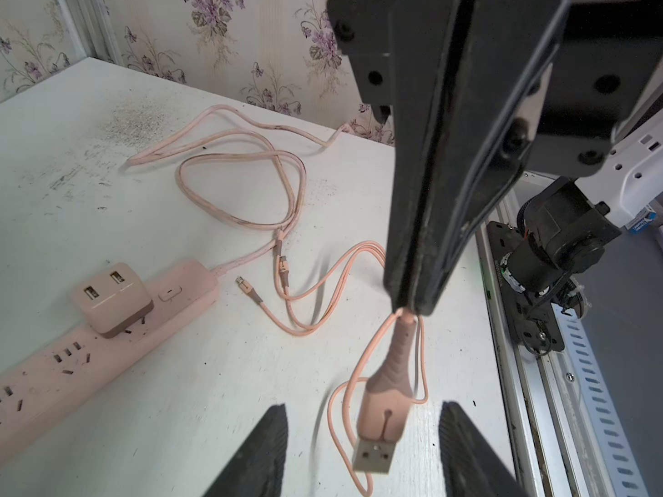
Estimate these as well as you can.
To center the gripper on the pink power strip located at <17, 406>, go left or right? left
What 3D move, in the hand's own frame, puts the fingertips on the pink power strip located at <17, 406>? left by 0.246 m; down by 0.105 m; forward by 0.082 m
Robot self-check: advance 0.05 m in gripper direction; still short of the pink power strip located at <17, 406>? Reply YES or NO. YES
